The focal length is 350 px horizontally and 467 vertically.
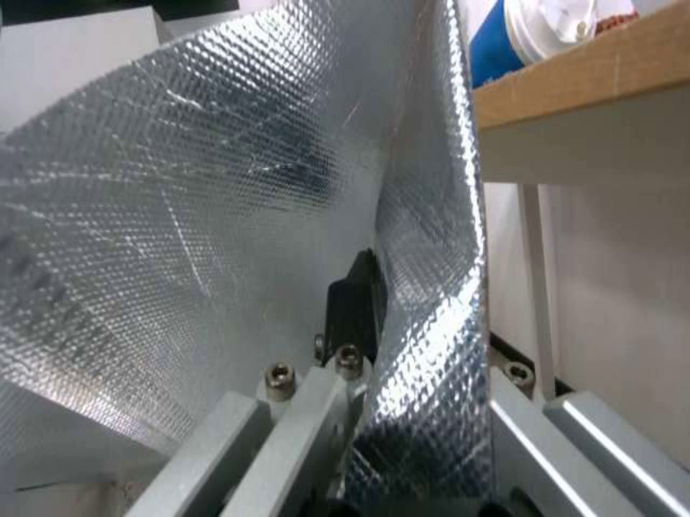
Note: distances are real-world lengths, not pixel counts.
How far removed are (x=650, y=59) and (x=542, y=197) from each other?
1082mm

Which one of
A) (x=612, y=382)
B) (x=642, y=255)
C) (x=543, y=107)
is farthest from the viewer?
(x=612, y=382)

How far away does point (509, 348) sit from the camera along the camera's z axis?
1380mm

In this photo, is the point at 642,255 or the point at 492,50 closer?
the point at 492,50

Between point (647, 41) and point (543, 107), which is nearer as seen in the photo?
point (647, 41)

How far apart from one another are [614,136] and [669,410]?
0.95m

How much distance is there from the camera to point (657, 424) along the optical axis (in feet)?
2.81

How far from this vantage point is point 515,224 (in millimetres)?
1240

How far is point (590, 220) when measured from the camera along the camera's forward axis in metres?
0.93

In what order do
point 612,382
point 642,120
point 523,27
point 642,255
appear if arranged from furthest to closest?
point 612,382, point 642,255, point 523,27, point 642,120

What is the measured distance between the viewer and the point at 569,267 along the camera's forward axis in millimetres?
1031

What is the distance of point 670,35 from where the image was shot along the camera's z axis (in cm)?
11.9

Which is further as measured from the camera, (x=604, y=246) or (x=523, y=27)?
(x=604, y=246)

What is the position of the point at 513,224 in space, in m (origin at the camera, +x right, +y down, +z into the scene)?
(0.599, -0.092, 1.256)

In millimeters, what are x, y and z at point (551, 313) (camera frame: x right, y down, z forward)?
(667, 134, 1135)

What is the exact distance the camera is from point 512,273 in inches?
51.69

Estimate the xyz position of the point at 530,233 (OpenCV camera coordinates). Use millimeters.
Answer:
(537, -56, 1020)

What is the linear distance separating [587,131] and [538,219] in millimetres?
936

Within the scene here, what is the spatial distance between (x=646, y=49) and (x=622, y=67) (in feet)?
0.04

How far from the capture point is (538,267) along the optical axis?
1038 mm

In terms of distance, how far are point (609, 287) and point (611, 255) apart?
0.07 m

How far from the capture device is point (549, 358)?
1.08 metres

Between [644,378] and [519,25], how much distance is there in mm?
902
